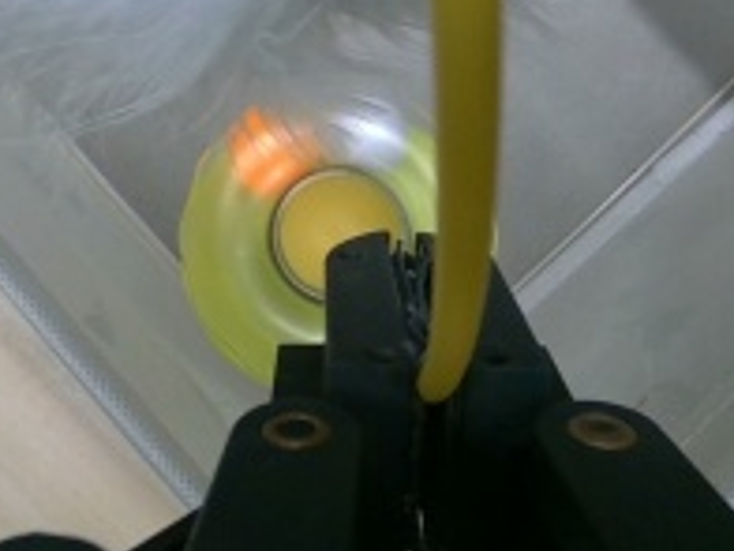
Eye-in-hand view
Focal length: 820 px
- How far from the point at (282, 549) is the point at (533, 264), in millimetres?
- I'd say 301 mm.
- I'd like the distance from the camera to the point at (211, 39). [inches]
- 13.1 in.
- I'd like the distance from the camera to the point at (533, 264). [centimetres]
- About 35.1 cm from the camera.
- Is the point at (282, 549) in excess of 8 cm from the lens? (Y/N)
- N
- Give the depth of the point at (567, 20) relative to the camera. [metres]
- Roughly 0.344 m from the viewpoint.
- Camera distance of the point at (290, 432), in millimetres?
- Depth: 76 mm.
